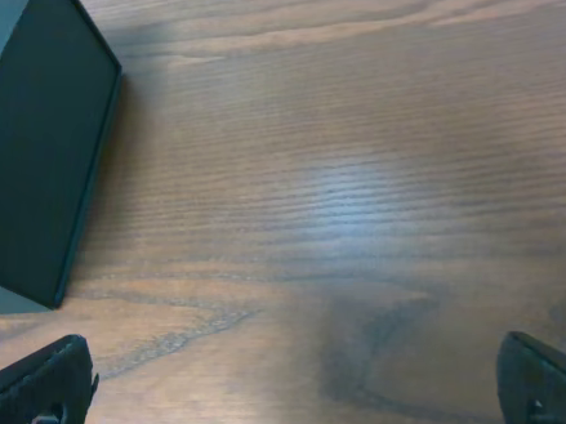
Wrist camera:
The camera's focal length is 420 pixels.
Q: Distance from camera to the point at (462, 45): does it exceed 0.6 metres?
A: No
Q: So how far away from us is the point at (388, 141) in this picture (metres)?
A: In this image, the depth of the point at (388, 141) is roughly 0.231 metres.
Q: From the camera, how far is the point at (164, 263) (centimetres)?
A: In camera coordinates, the point at (164, 263) has a depth of 21.8 centimetres.
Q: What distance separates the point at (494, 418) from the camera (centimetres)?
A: The distance between the lens and the point at (494, 418) is 15.7 centimetres.
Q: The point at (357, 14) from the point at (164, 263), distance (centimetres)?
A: The distance separating the point at (357, 14) and the point at (164, 263) is roughly 21.1 centimetres.
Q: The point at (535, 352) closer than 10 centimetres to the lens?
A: Yes
